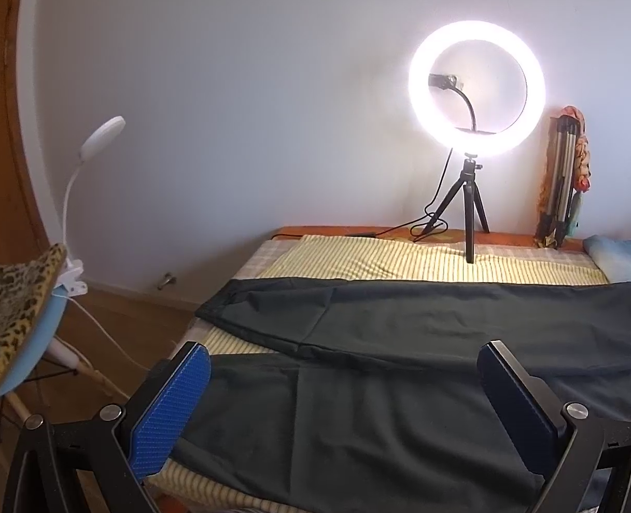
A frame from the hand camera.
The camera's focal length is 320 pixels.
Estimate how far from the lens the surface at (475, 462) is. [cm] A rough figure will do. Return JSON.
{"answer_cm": 23}
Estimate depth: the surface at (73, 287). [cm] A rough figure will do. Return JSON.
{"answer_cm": 54}
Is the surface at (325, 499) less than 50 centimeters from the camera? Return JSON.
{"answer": true}
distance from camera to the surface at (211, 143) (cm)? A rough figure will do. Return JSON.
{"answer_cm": 76}
